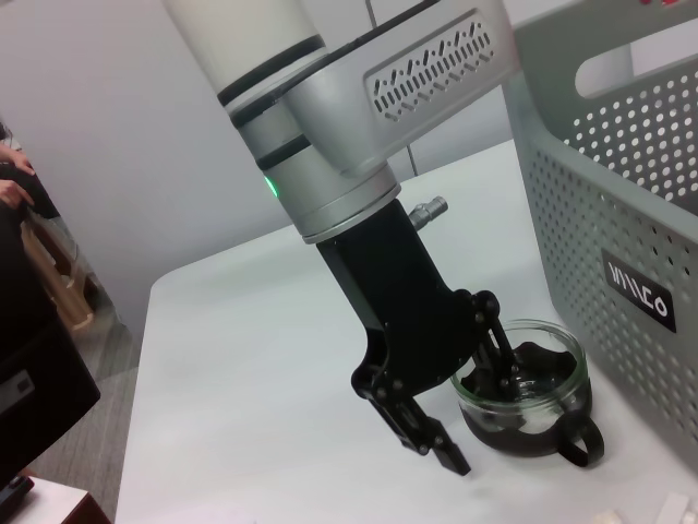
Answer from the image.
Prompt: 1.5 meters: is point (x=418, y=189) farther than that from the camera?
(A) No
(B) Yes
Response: (A) No

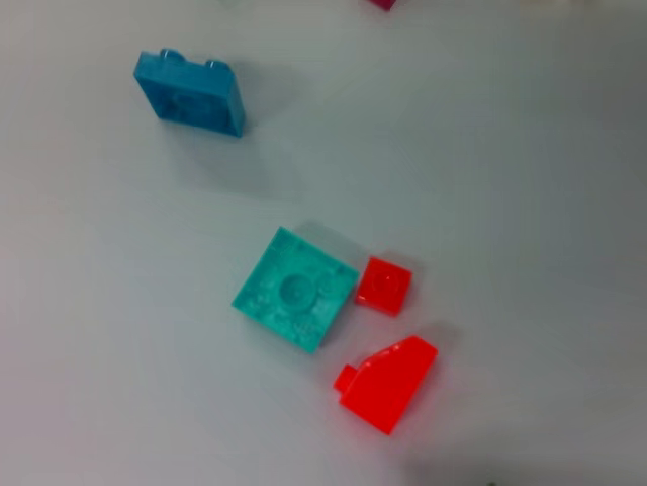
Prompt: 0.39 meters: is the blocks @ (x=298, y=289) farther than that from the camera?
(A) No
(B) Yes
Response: (A) No

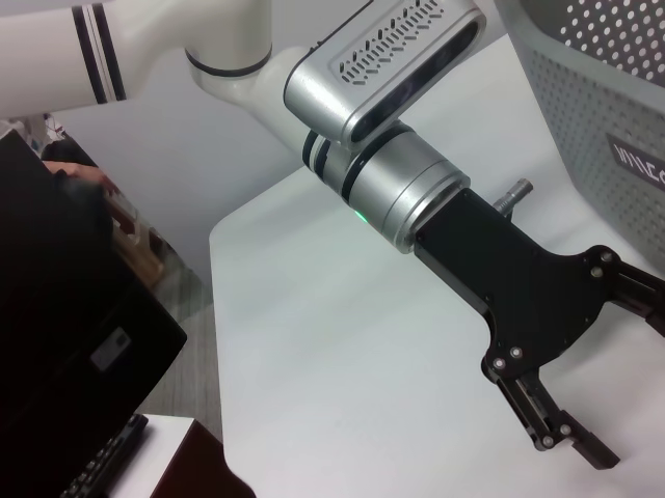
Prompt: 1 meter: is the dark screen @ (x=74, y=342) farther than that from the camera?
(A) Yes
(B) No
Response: (B) No

